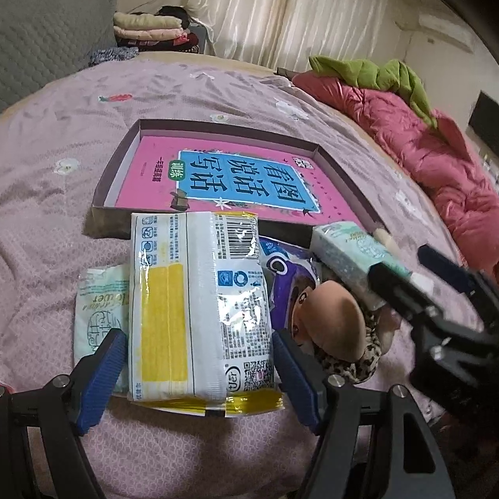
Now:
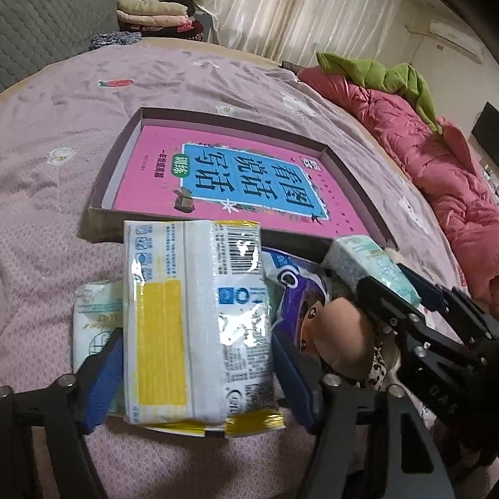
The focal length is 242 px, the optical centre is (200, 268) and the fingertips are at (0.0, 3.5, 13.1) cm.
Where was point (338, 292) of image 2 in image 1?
[327, 276]
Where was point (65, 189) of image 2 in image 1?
[71, 196]
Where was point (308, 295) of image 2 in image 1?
[298, 281]
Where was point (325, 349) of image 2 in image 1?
[316, 332]
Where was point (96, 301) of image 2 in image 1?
[96, 283]
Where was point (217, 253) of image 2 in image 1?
[216, 240]
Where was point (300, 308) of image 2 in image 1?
[291, 294]
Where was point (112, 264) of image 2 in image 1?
[112, 255]
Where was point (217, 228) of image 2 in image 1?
[217, 218]
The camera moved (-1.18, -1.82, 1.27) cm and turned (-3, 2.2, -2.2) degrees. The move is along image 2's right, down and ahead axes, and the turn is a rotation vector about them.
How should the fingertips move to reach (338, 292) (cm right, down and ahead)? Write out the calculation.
Match in image 1: (327, 276)
Lens distortion: too large to triangulate
Depth ≈ 15.3 cm
Right of the camera ≈ 9.9 cm
Down from the camera ≈ 1.7 cm
From the fingertips = (right, down, depth) − fingertips = (9.9, 1.7, 15.3) − (0.0, 3.5, 13.1) = (9.9, -1.8, 2.2) cm
Between the fingers? no
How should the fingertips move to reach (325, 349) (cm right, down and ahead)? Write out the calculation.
Match in image 1: (316, 332)
Lens distortion: too large to triangulate
Depth ≈ 12.8 cm
Right of the camera ≈ 7.6 cm
Down from the camera ≈ 4.9 cm
From the fingertips = (right, down, depth) − fingertips = (7.6, 4.9, 12.8) − (0.0, 3.5, 13.1) = (7.6, 1.4, -0.3) cm
Between the fingers? no
